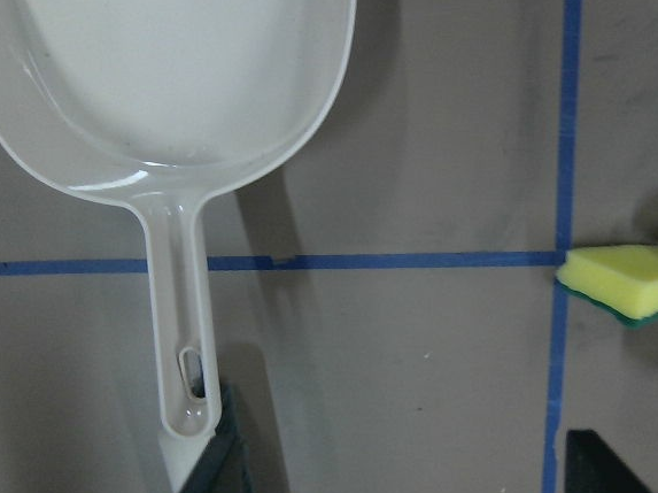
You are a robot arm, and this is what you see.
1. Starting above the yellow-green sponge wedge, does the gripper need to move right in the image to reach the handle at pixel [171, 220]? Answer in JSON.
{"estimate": "no"}
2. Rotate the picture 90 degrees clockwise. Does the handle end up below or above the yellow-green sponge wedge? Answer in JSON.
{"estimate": "above"}
